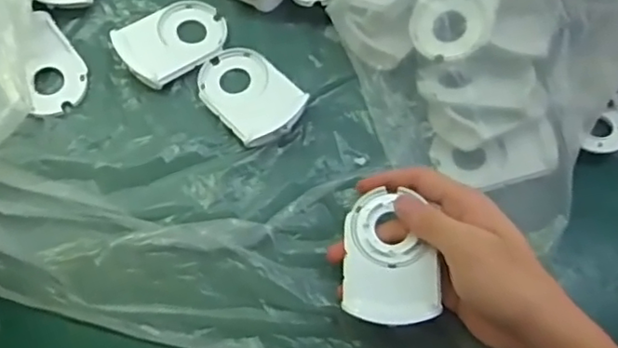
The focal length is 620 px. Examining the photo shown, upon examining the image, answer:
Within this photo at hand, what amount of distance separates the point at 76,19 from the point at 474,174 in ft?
1.069

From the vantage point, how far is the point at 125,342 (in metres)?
0.385

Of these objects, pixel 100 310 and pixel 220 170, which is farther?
pixel 220 170

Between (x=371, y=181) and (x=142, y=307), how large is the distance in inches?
6.58

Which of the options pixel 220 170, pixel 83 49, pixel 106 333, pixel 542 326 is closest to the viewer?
pixel 542 326

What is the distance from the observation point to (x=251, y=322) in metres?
0.395

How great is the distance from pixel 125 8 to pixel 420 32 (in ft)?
0.759

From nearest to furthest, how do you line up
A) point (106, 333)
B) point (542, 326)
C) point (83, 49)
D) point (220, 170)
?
point (542, 326) < point (106, 333) < point (220, 170) < point (83, 49)

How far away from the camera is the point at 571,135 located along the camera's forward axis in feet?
1.453

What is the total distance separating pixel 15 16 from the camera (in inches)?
16.70

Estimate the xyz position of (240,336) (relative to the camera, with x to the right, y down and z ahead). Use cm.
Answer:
(-4.3, 10.3, 39.2)

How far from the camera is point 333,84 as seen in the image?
474 mm

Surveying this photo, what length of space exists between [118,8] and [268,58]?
0.414 ft

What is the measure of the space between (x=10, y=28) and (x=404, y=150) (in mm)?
276

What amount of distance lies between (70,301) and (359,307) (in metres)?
0.182

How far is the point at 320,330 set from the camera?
395 millimetres

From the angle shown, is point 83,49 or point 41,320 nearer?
point 41,320

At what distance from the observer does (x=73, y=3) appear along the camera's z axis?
479mm

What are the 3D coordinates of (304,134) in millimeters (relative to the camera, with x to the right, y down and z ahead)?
(-3, -29, 452)

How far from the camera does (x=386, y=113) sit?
442 mm

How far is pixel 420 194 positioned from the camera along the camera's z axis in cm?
39.5

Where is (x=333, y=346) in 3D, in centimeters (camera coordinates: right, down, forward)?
(1.6, 10.9, 39.4)
